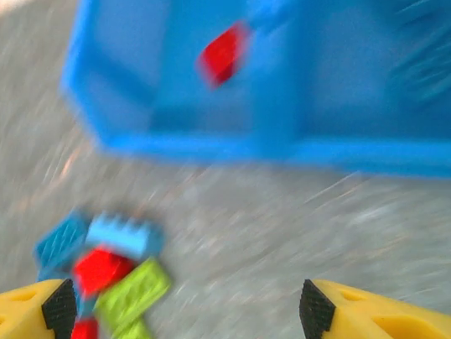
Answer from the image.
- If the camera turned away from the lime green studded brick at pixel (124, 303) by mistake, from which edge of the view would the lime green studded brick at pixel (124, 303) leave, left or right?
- left
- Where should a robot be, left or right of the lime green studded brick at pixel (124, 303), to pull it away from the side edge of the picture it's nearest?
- right
